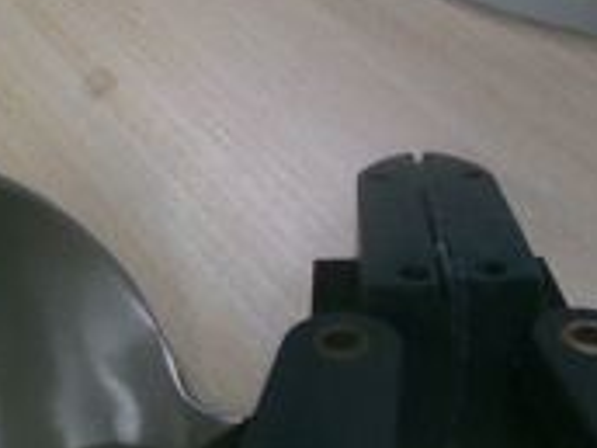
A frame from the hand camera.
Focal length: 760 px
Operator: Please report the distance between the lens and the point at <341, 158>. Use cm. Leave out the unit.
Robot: 12.4
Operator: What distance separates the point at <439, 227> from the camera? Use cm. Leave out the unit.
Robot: 8.5
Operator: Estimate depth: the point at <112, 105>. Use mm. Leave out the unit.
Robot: 136
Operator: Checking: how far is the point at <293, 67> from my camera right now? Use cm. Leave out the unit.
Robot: 13.3
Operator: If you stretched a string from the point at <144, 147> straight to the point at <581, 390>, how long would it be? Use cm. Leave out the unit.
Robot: 8.9
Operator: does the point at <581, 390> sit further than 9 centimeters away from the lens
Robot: nope
